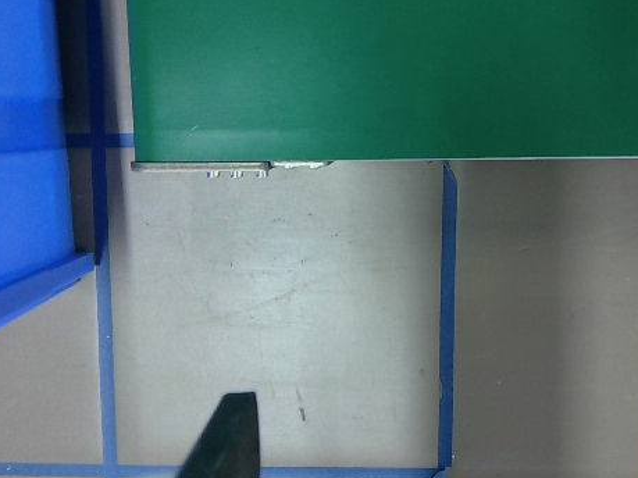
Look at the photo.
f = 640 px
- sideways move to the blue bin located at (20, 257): Left 0.244m.
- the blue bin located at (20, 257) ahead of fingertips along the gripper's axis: 0.216m.
